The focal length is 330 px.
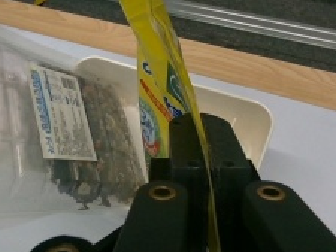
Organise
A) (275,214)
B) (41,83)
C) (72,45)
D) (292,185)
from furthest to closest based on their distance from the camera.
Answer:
(72,45) → (292,185) → (41,83) → (275,214)

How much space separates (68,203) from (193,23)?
1153mm

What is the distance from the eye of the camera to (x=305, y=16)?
4.072 ft

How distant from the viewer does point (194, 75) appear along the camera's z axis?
473mm

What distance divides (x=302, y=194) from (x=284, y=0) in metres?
1.13

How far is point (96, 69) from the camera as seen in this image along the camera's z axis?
0.39 meters

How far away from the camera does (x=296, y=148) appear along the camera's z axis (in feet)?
1.30

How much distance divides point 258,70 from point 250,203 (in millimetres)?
433

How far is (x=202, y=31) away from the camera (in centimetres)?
128.3

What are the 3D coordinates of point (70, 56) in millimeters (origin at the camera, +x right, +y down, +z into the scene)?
(-152, -111, 507)

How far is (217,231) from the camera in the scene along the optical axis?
7.9 cm

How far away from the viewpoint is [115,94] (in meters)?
0.40

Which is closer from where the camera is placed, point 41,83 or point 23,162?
point 23,162

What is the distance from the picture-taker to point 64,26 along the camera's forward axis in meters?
0.56

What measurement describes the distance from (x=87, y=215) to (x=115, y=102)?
0.14 metres

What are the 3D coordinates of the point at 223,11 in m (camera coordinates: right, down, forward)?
(0.222, -0.461, 1.287)

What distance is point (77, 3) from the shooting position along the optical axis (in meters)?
1.46

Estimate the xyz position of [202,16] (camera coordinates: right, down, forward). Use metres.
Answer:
(0.139, -0.439, 1.295)

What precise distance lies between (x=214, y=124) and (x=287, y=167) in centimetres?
31.0

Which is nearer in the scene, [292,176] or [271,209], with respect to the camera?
[271,209]

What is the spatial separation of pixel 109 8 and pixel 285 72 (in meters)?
1.14

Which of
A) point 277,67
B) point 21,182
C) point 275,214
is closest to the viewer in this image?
point 275,214
